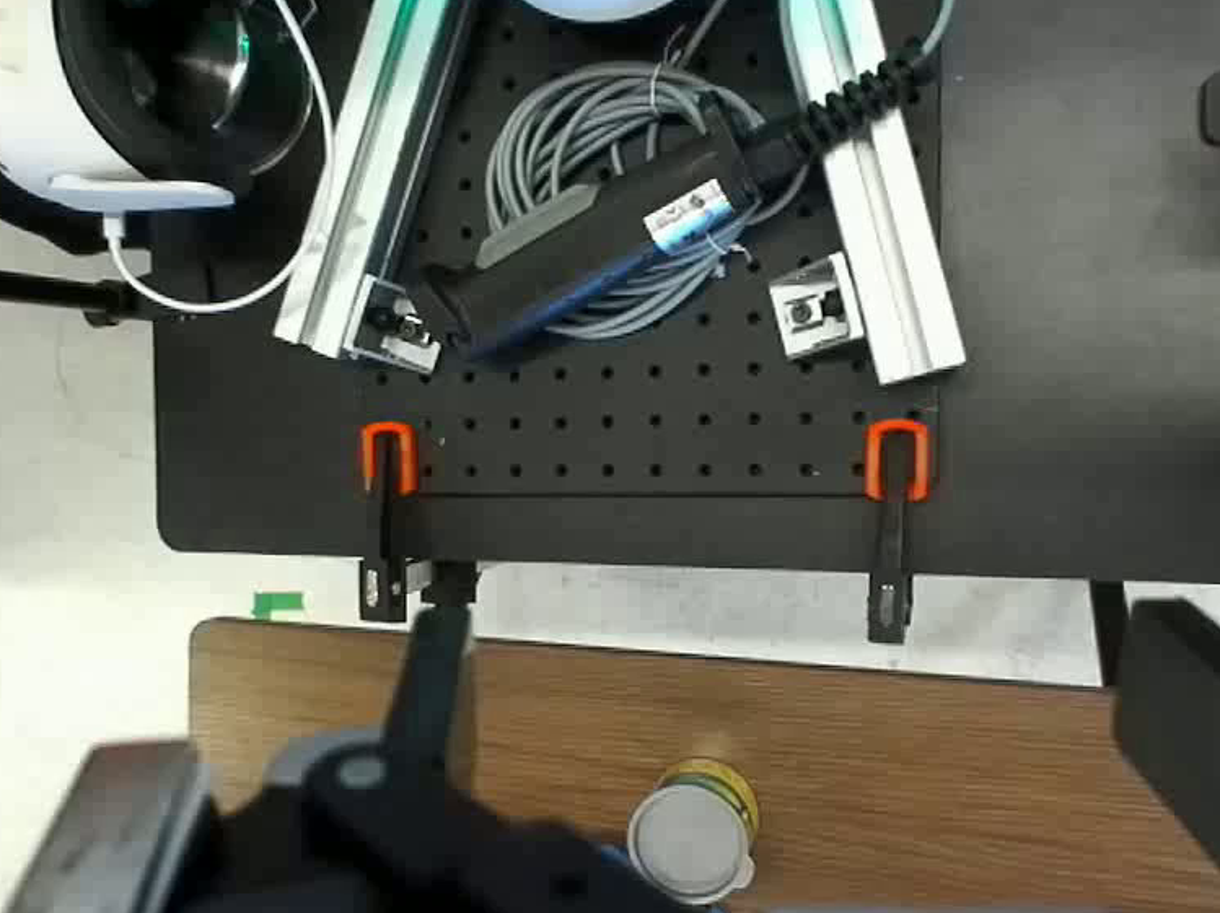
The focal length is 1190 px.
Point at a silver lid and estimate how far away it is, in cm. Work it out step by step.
Pixel: (701, 837)
Edges: (661, 790), (716, 899)
Size in the image = √((716 − 661)² + (899 − 790)²) = 122 px
Physical size ≈ 6.2 cm
Depth = focal length × physical size ÷ size in the image = 1190 × 6.2 ÷ 122 = 60.5 cm
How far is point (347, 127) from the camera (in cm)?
62.1
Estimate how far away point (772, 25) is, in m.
0.59
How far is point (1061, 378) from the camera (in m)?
0.58
